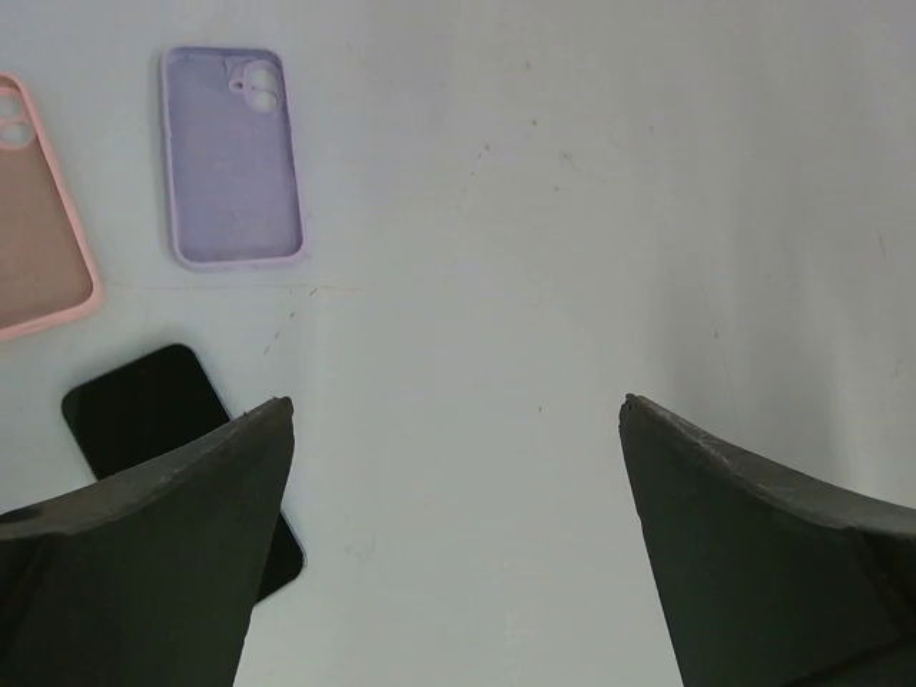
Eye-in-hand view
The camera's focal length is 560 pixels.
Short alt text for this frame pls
Open gripper above phone accessories on a pale surface
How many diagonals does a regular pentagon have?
A regular pentagon has five diagonals.
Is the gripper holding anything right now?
No, the jaws are open with nothing between them.
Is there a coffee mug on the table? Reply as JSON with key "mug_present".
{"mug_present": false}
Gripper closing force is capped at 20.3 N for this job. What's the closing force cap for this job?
The closing force is capped at 20.3 N.
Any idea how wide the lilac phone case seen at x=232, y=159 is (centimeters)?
7.5
